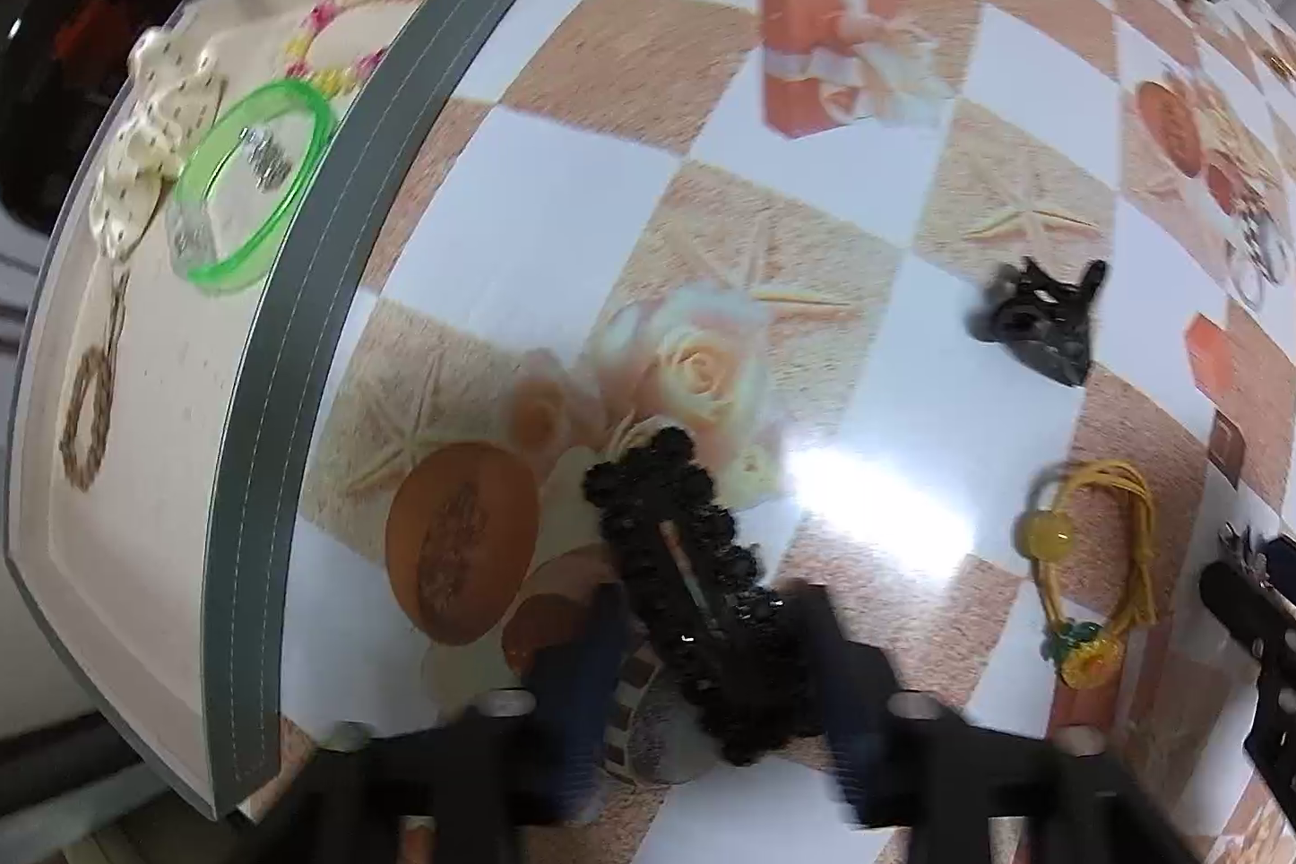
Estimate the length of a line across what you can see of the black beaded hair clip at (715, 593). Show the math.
Physical span ≈ 2.9 cm
Edge pixels: (648, 633), (758, 569)
Span in the image = √((758 - 648)² + (633 - 569)²) = 127 px
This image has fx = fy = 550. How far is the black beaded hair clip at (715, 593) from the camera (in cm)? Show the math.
Distance from the camera = focal length × physical span / span in the image = 550 × 2.9 / 127 = 12.6 cm
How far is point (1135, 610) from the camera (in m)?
0.126
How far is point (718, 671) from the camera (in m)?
0.116
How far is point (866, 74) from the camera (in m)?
0.136
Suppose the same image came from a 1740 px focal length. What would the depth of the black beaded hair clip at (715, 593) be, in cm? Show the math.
Distance from the camera = focal length × physical span / span in the image = 1740 × 2.9 / 127 = 39.7 cm
